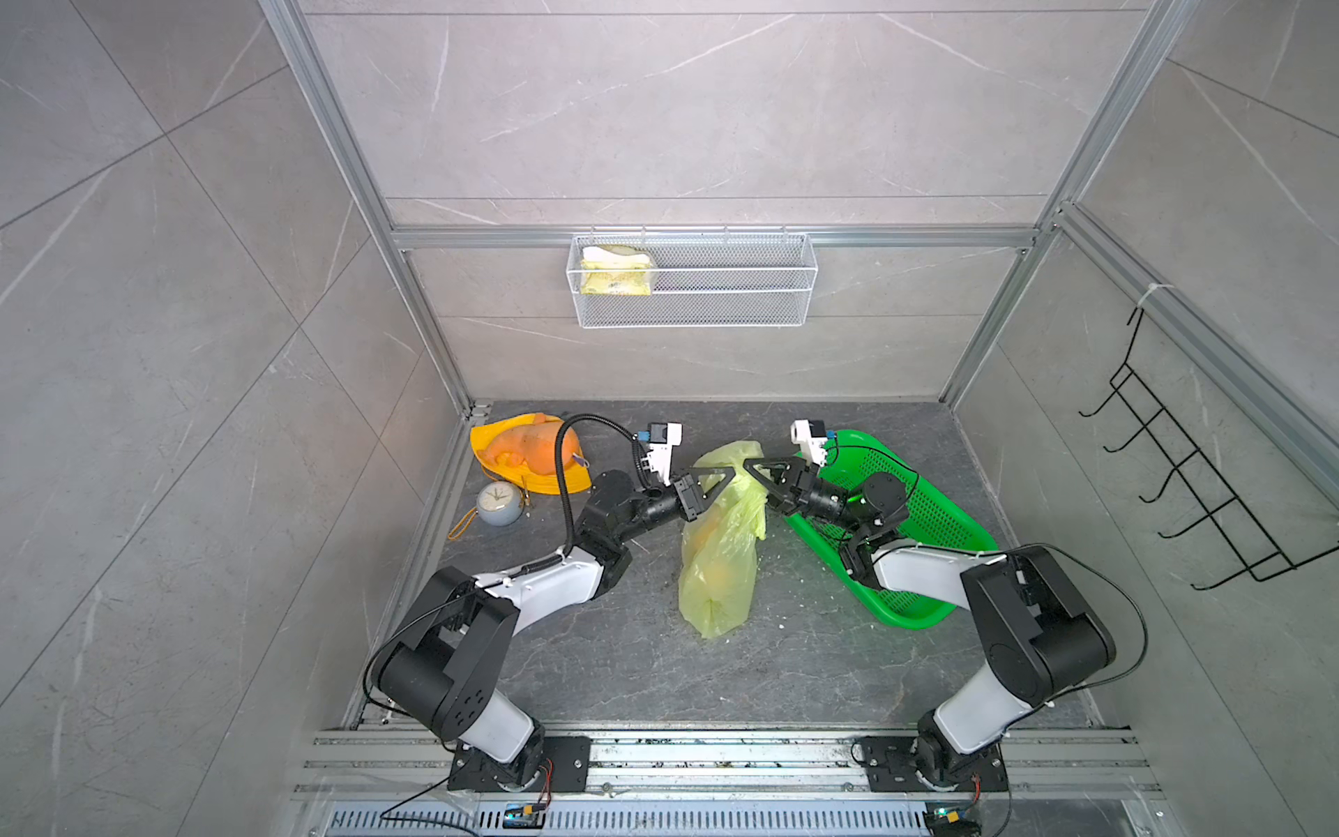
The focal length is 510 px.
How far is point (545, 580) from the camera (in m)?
0.559
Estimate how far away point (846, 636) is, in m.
0.877
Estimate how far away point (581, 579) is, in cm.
61.3
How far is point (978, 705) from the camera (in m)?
0.575
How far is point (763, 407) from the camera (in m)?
1.222
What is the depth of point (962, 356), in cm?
116.8
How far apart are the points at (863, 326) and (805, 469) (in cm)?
52.8
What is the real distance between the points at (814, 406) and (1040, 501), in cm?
48.9
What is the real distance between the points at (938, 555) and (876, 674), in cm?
34.7
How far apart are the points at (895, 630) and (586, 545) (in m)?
0.570
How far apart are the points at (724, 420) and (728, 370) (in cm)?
11.7
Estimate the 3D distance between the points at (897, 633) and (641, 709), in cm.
45.4
